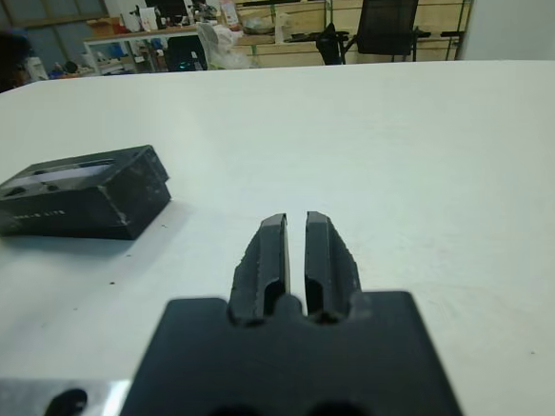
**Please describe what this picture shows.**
A dark gripper extends over a white table with a black rectangular object on the left, while a chair and a cluttered workbench appear in the background.

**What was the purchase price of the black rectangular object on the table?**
The photo cannot tell.

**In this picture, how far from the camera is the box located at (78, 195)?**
~0.166 m

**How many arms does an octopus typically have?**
Eight arms.

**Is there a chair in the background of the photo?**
Yes, a chair is visible in the background.

